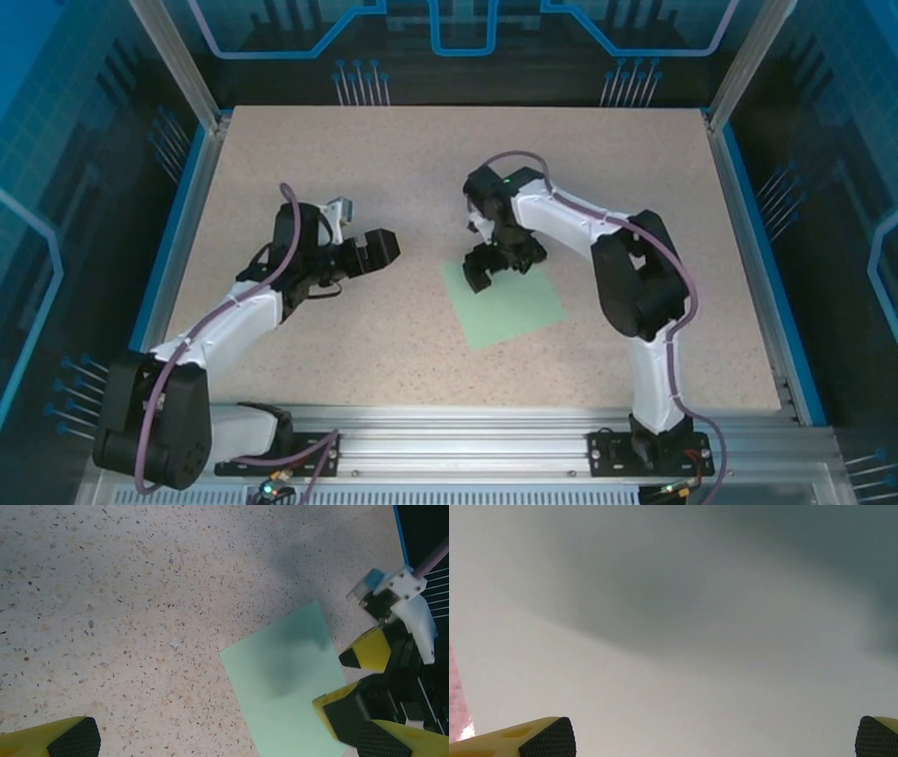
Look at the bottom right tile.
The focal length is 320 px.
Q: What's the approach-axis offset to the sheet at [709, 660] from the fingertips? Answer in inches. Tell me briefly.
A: About 1.2in along the axis.
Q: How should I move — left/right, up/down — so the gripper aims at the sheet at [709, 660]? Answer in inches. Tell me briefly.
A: 0.1in to the left and 0.2in up, then it's aligned.
